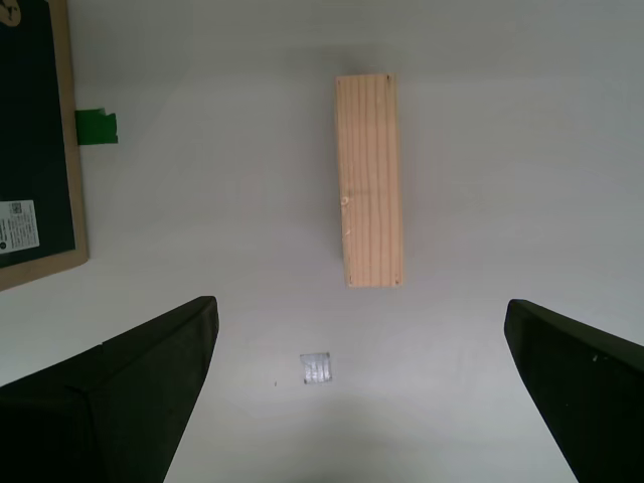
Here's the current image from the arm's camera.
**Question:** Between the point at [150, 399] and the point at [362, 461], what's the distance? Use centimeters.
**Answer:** 30.9 centimeters.

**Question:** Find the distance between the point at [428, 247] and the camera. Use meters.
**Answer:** 0.300 meters.

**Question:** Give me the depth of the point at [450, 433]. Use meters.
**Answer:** 0.325 meters.

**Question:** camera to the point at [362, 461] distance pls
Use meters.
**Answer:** 0.332 meters.

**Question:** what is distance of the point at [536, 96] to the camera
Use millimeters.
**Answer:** 279 millimeters.

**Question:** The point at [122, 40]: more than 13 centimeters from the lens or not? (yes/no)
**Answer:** Yes.

